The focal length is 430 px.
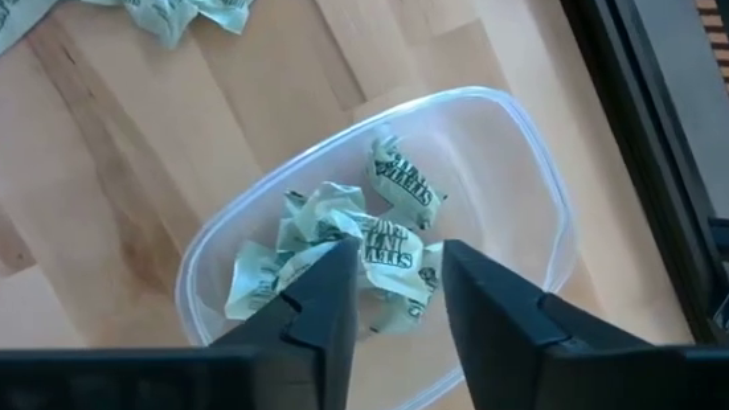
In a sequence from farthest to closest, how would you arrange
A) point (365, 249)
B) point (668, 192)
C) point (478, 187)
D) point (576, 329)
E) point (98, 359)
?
point (668, 192) → point (478, 187) → point (365, 249) → point (576, 329) → point (98, 359)

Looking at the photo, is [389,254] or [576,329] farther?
[389,254]

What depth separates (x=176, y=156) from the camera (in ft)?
0.56

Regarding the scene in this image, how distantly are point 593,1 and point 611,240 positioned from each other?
0.420ft

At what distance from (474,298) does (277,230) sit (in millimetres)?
109

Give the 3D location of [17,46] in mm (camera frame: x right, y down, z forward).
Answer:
(-126, -57, 154)

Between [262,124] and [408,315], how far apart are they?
100 millimetres

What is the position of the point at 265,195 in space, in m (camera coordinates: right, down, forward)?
(-0.041, -0.004, 0.179)

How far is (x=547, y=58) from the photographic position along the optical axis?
22.4cm

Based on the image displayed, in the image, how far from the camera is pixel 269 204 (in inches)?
7.09

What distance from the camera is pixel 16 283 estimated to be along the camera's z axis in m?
0.16

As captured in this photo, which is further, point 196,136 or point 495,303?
point 196,136

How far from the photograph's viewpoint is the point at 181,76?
171 mm

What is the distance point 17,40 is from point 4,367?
0.555ft

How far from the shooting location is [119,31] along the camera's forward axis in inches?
6.47

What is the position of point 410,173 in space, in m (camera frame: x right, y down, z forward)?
(0.020, -0.014, 0.189)

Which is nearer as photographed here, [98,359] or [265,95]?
[98,359]

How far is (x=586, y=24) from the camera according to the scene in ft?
0.74

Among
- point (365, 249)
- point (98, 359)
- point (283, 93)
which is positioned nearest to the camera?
point (98, 359)

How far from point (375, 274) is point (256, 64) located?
100mm

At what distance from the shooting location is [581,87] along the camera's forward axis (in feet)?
0.76

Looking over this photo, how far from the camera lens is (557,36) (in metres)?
0.23

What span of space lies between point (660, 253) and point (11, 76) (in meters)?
0.32
